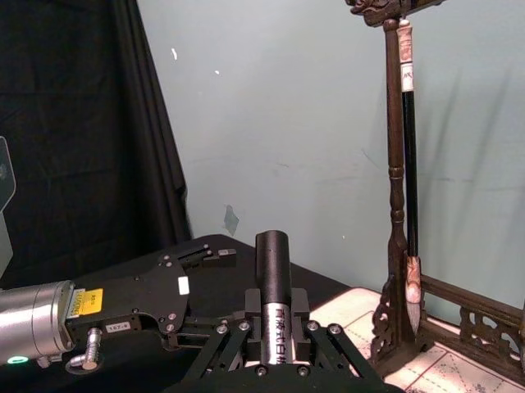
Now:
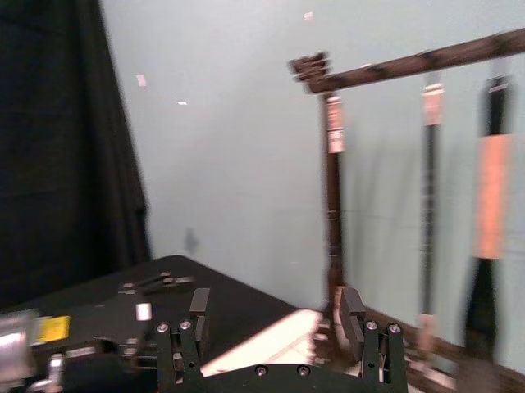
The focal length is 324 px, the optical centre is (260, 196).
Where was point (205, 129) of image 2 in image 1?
[242, 101]
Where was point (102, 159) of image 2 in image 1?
[140, 139]
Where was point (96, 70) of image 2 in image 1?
[129, 47]
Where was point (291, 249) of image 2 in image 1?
[339, 224]
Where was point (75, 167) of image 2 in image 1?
[114, 148]
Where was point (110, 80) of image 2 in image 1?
[143, 58]
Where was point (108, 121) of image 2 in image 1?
[143, 100]
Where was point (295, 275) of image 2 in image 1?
[344, 252]
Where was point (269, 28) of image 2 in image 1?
out of view
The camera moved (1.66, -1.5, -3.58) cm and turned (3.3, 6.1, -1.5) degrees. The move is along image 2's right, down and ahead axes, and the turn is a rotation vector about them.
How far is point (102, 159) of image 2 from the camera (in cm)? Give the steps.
Same point in image 1: (140, 139)
Lens distortion: small
Corrected for the turn = (140, 139) rotated by (-3.3, -6.1, 1.5) degrees = (102, 152)
Disparity in y = 152 - 159 = -7 px, too small to triangulate
Depth ≈ 88.3 cm
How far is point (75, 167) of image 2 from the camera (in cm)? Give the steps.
Same point in image 1: (114, 148)
Lens distortion: small
Corrected for the turn = (114, 148) rotated by (-3.3, -6.1, 1.5) degrees = (73, 160)
Disparity in y = 160 - 167 = -7 px, too small to triangulate
Depth ≈ 83.8 cm
